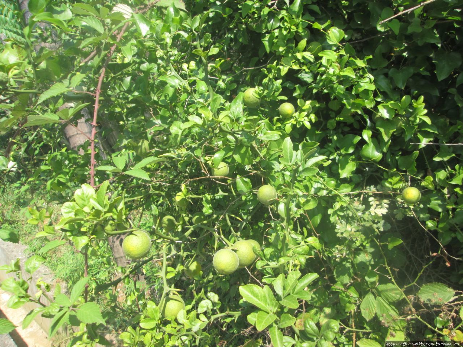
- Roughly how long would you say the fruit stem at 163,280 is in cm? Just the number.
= 9.4
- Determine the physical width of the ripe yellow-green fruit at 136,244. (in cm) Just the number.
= 4.8
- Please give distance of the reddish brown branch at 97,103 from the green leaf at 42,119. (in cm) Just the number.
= 8.8
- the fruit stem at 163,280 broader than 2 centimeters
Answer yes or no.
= No.
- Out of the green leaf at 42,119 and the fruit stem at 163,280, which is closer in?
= green leaf
